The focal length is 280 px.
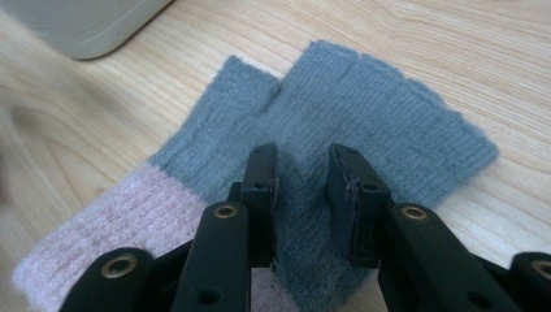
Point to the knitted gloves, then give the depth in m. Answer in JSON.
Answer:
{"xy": [364, 122], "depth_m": 0.107}

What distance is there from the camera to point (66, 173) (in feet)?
0.480

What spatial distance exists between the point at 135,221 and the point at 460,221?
0.410 feet

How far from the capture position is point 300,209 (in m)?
0.096

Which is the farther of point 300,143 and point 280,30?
point 280,30

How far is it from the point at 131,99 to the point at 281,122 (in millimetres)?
103

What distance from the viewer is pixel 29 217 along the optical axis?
13.8 cm

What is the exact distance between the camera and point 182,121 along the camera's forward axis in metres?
0.152

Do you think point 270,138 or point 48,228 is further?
point 48,228

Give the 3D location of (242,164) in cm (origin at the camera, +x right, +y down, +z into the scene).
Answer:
(-1.1, 0.3, 10.1)

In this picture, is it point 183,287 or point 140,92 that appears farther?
point 140,92

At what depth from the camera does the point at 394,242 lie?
0.209 ft

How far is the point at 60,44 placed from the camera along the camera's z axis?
0.537 feet

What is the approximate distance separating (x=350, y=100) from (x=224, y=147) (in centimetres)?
5.3

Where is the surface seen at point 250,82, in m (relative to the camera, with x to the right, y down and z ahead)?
(-0.010, -0.031, 0.117)

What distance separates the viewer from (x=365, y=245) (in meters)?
0.075

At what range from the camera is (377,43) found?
0.522 feet
